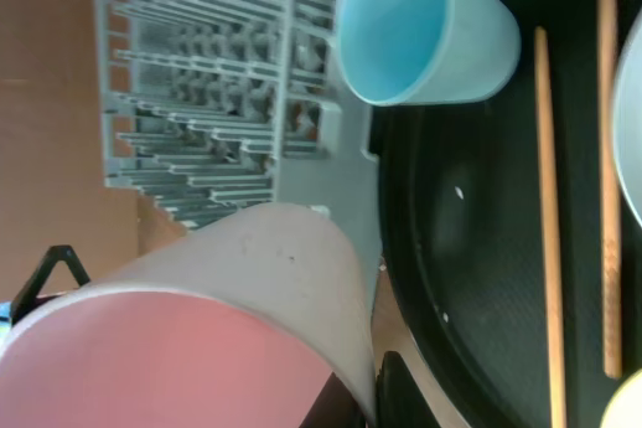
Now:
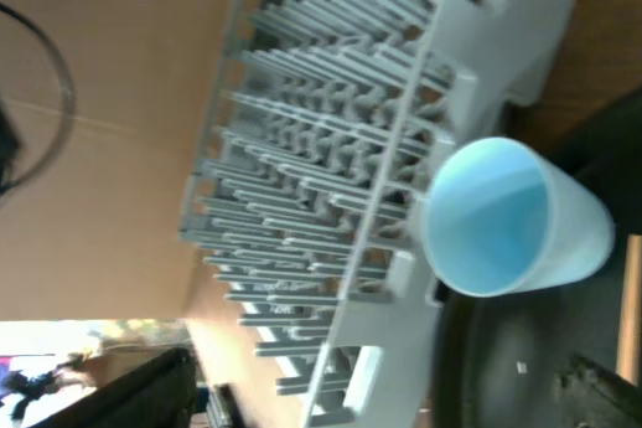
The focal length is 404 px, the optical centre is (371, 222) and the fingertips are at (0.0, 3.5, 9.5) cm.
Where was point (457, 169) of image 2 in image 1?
out of view
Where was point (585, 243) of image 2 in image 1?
[489, 42]
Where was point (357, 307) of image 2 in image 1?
[292, 164]
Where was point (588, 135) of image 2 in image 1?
out of view
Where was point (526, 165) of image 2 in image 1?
out of view
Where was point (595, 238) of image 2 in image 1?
[499, 37]
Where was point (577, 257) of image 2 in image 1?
[483, 60]
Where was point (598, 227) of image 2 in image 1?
[500, 23]
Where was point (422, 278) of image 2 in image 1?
[353, 132]
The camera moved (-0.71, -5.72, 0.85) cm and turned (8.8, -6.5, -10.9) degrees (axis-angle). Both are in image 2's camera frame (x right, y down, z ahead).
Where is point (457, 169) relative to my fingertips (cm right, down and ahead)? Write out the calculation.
Same point in image 1: out of view, so can't triangulate
Depth ≈ 21.7 cm
Right of the camera = (x - centre x) * depth / focal length = (457 - 371) * 21.7 / 404 = 4.6 cm
Down from the camera = (y - centre y) * depth / focal length = (169 - 222) * 21.7 / 404 = -2.8 cm
Offset = (right, down, depth) - fingertips = (4.6, -2.8, 21.7) - (0.0, 3.5, 9.5) = (4.6, -6.3, 12.2) cm
Would closing now pinch that exact spot? no
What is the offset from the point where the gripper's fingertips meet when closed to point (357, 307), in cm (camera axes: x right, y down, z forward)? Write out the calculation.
Same point in image 1: (292, 164)
Lens distortion: small
Corrected for the turn = (292, 164) rotated by (-8.8, 6.5, 10.9) degrees = (345, 217)
Disparity in y = 217 - 307 = -90 px
Pixels from centre = 217 - 222 = -5 px
Depth = (focal length * move down - pixels from centre * move ahead) / disparity = (404 * (-5.72) - (-5) * 0.85) / (-90) = (-2310.88 - (-4.25)) / (-90) = -2306.63 / (-90) = 25.6 cm
Right of the camera = (x - centre x) * depth / focal length = (357 - 371) * 25.6 / 404 = -0.9 cm
Down from the camera = (y - centre y) * depth / focal length = (307 - 222) * 25.6 / 404 = 5.4 cm
Offset = (right, down, depth) - fingertips = (-0.9, 5.4, 25.6) - (0.0, 3.5, 9.5) = (-0.9, 1.9, 16.1) cm
Would closing now pinch that exact spot? no
